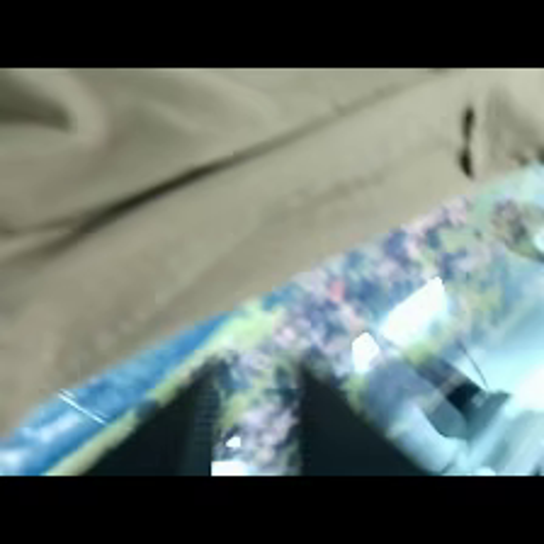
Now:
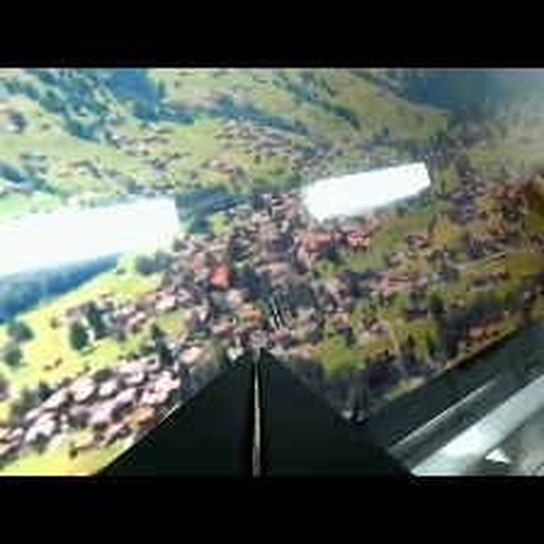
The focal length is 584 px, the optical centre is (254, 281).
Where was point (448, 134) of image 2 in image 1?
out of view
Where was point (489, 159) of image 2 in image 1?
out of view
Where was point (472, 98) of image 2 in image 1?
out of view
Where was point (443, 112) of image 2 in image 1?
out of view
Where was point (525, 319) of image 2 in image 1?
out of view
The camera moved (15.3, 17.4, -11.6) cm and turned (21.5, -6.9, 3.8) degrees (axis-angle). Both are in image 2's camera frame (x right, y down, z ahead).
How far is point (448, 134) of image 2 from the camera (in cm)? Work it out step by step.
Same point in image 1: out of view, so can't triangulate
Depth ≈ 78.4 cm
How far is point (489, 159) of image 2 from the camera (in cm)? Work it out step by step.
Same point in image 1: out of view, so can't triangulate
Depth ≈ 83.8 cm
